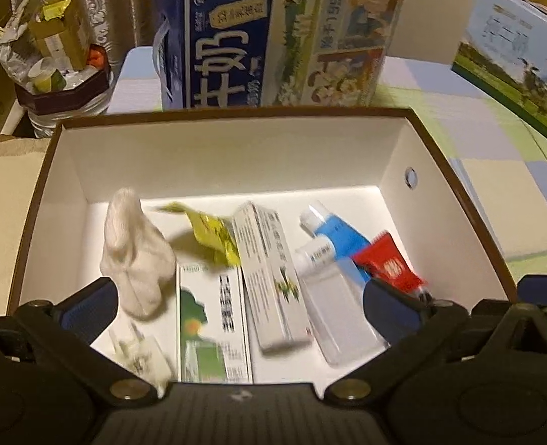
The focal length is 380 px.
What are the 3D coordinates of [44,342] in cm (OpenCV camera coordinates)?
(-5.0, 2.8, 7.0)

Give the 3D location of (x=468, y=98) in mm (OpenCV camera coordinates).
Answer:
(375, -224, 617)

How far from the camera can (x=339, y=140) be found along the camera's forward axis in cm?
36.8

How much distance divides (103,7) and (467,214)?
5.192 feet

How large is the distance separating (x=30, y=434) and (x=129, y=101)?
520 millimetres

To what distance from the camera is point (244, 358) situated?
27.3 cm

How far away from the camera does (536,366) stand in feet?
0.186

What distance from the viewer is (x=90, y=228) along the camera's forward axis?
35.6cm

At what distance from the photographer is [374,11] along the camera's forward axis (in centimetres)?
38.1

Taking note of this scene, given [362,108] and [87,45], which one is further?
[87,45]

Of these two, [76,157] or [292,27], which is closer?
[76,157]

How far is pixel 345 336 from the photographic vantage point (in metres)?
0.323

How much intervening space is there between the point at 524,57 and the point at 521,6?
9.7 centimetres

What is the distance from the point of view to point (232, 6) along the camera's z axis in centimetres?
30.2

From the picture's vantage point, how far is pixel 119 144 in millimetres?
318

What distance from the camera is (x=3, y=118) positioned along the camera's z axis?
0.893m

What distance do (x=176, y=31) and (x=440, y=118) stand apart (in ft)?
1.454

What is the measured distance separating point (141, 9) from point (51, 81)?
657mm

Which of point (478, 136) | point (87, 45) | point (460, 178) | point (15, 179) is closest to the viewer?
point (460, 178)

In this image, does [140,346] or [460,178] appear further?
[460,178]

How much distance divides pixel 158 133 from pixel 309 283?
195mm

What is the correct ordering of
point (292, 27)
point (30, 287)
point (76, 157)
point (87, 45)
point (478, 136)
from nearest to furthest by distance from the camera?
1. point (30, 287)
2. point (76, 157)
3. point (292, 27)
4. point (478, 136)
5. point (87, 45)

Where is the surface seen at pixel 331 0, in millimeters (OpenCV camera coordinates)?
(66, -231, 344)
